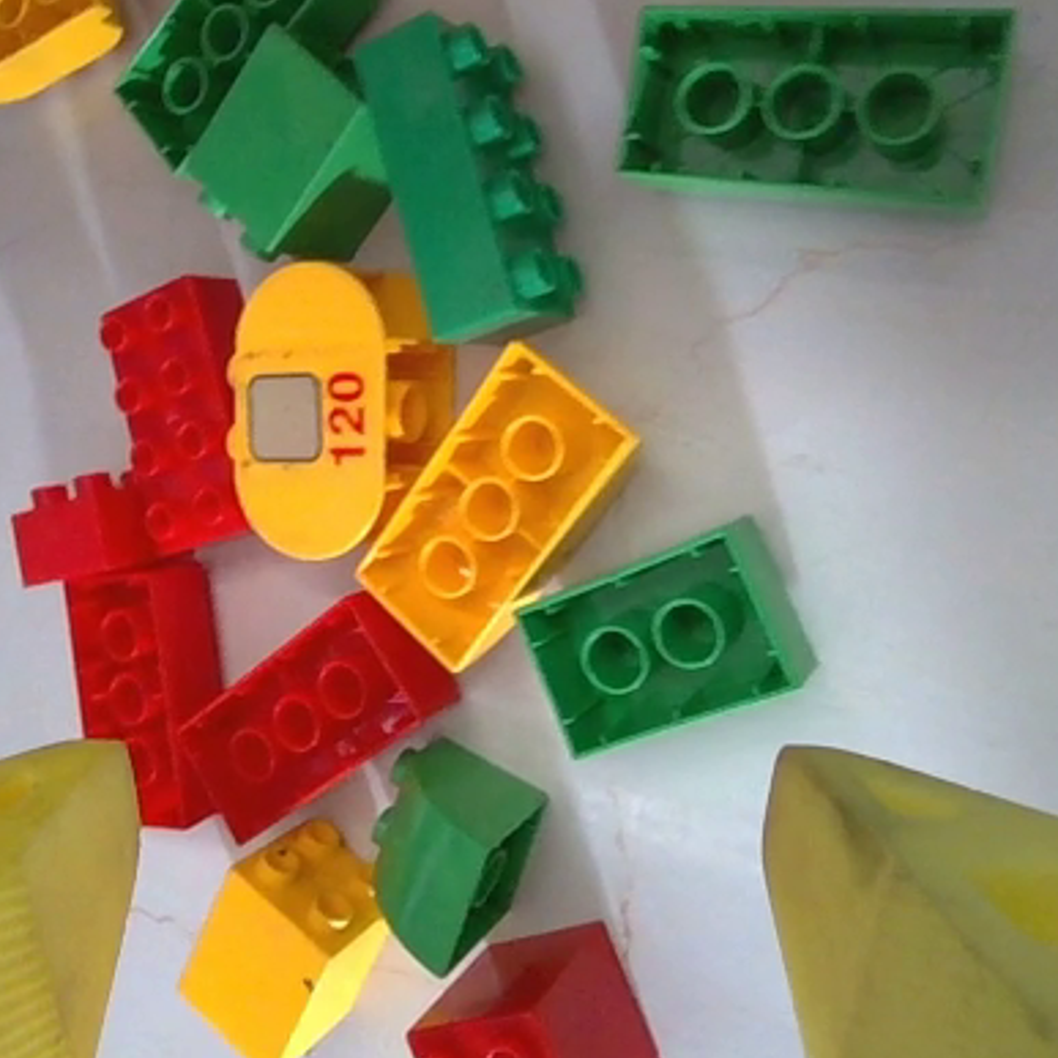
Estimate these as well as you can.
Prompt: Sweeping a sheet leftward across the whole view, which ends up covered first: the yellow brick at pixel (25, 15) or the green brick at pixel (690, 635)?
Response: The green brick.

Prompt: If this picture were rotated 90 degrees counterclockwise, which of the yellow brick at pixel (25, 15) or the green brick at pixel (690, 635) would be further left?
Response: The yellow brick.

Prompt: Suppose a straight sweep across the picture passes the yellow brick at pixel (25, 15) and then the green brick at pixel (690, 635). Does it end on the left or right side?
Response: Right.

